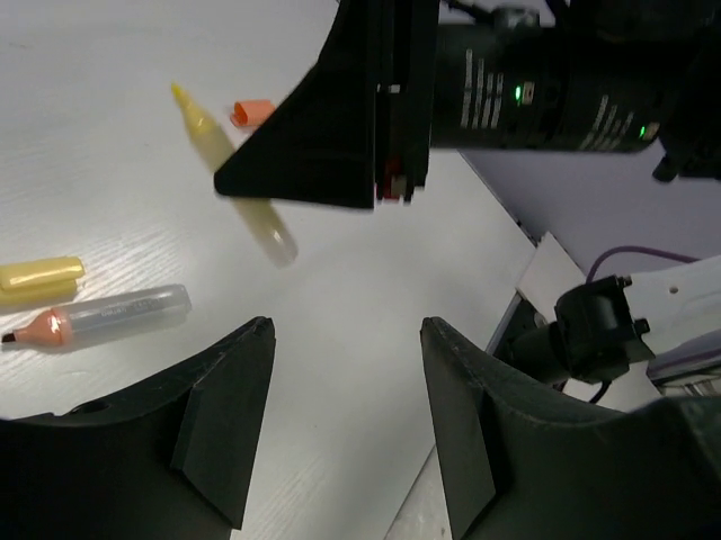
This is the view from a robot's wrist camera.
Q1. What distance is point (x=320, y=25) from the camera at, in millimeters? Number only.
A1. 585

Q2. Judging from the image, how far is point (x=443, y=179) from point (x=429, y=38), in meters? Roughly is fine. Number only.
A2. 0.44

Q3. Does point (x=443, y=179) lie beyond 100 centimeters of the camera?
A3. Nope.

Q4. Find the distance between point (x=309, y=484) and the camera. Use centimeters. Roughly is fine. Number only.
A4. 30

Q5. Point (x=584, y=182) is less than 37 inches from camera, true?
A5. Yep.

